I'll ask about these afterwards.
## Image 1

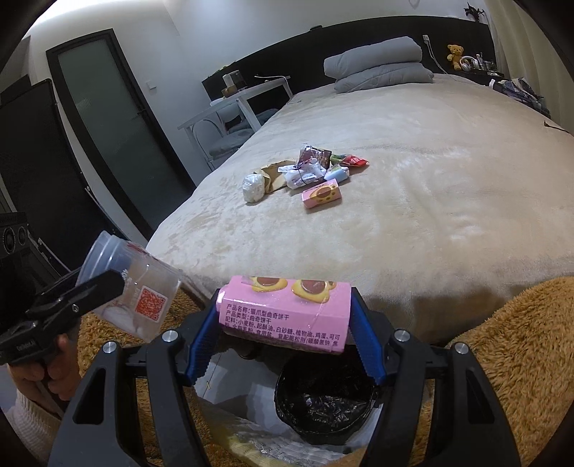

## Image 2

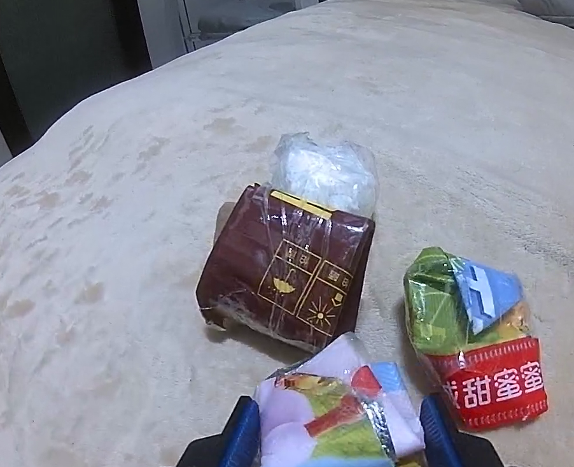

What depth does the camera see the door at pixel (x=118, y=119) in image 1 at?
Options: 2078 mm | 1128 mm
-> 1128 mm
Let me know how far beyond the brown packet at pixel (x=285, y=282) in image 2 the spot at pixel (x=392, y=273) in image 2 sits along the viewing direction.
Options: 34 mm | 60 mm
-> 34 mm
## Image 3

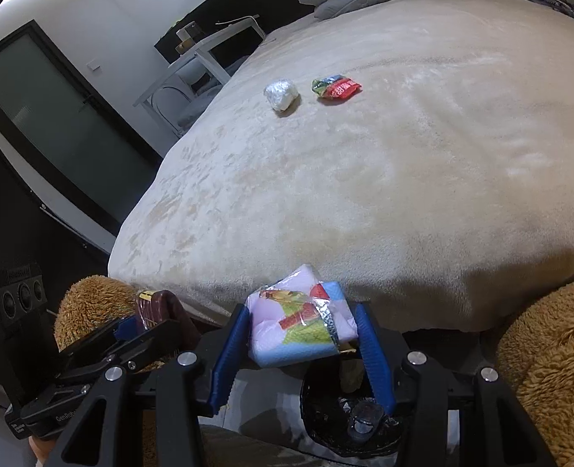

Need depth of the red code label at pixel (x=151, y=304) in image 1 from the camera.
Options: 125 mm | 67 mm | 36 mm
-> 125 mm
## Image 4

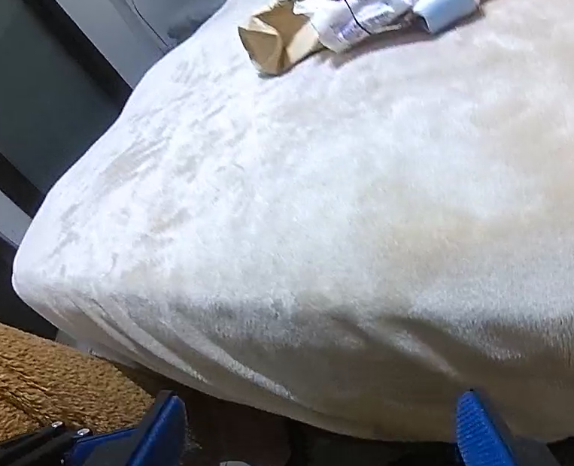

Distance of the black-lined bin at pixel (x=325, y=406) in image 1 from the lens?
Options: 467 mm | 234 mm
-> 467 mm
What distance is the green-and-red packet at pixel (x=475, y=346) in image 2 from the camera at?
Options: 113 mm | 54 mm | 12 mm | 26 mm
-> 113 mm
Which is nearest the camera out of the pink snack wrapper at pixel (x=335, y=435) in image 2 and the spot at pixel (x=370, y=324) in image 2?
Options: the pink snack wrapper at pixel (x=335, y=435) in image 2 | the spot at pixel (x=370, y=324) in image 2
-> the pink snack wrapper at pixel (x=335, y=435) in image 2
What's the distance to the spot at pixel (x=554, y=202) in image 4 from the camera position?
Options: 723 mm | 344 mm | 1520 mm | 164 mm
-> 164 mm
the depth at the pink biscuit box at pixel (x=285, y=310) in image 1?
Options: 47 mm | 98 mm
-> 98 mm
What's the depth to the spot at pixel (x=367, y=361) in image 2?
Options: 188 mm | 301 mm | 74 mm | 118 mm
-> 118 mm
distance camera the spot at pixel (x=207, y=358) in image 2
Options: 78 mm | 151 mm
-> 151 mm
